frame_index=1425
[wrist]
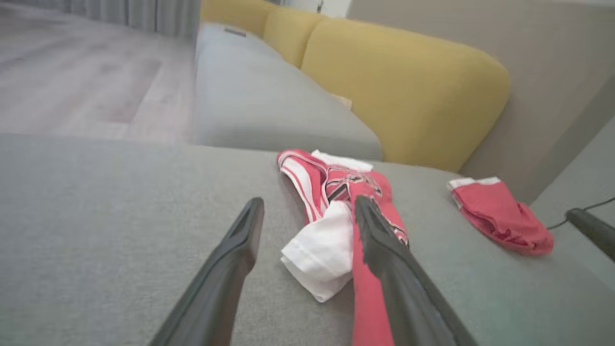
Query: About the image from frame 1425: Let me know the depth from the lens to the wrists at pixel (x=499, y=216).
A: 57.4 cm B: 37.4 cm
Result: B
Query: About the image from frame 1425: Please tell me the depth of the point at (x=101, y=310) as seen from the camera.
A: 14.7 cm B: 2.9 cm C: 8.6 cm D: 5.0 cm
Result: A
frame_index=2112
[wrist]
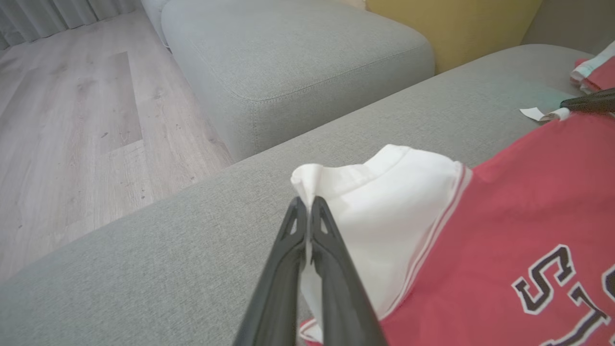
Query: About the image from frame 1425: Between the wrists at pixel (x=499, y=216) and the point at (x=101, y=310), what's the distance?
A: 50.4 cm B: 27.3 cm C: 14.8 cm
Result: A
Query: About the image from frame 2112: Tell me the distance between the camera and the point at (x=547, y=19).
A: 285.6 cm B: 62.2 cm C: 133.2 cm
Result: B
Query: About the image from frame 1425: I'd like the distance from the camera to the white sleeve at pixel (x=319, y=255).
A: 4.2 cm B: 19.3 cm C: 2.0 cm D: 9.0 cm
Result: B
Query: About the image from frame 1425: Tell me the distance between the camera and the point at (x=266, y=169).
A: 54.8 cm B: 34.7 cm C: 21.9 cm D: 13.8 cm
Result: B
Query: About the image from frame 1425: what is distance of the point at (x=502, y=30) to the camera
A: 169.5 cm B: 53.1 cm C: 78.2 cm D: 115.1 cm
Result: C
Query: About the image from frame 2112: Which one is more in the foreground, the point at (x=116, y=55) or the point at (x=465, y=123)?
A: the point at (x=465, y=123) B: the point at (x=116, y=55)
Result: A
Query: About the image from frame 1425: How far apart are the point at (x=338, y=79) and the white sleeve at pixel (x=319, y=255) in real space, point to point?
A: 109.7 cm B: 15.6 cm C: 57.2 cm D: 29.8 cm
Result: A
